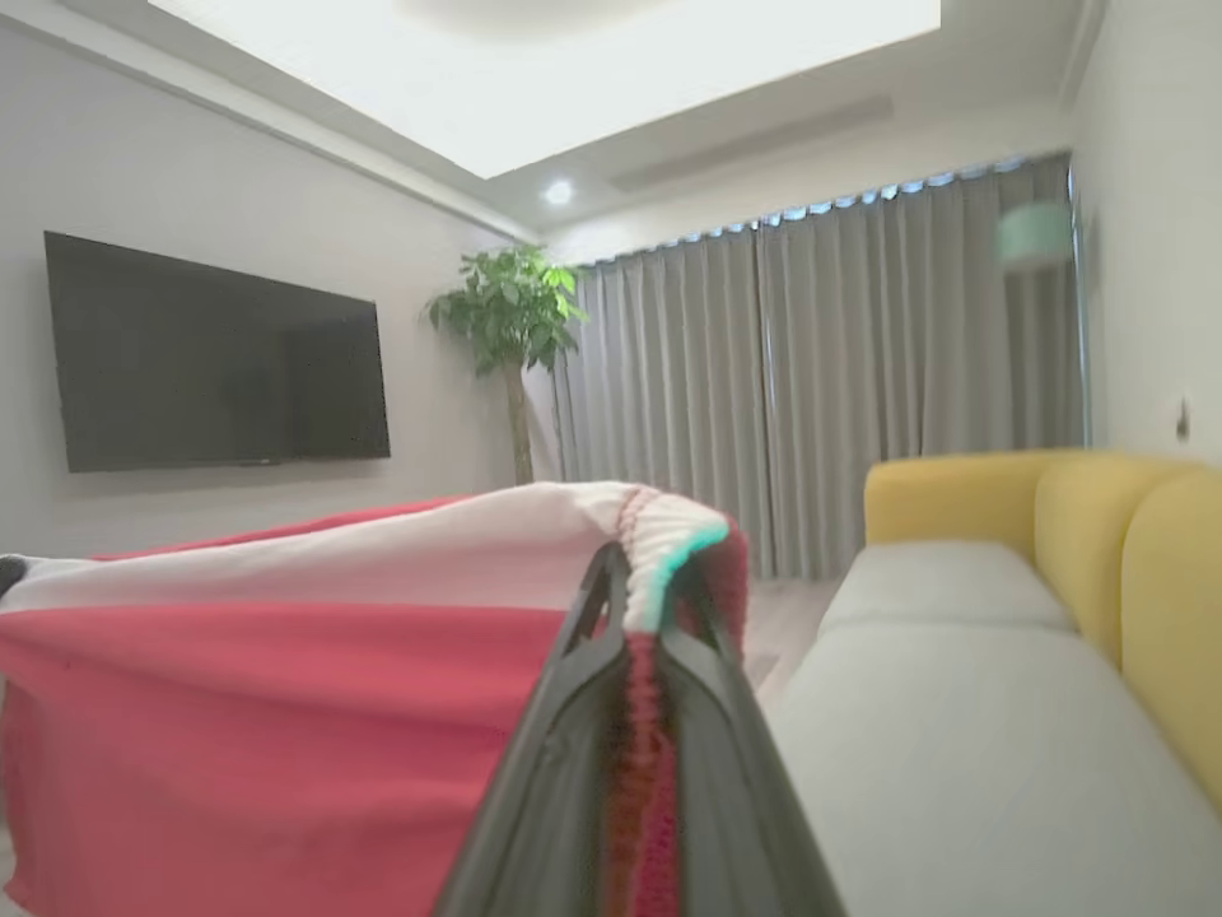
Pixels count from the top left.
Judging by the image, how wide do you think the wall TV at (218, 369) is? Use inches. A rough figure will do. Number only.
28
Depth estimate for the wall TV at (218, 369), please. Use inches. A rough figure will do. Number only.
87
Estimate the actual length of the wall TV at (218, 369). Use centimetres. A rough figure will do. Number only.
120
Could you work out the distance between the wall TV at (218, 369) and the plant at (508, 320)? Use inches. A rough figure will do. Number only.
56
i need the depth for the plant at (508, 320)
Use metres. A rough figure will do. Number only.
3.26
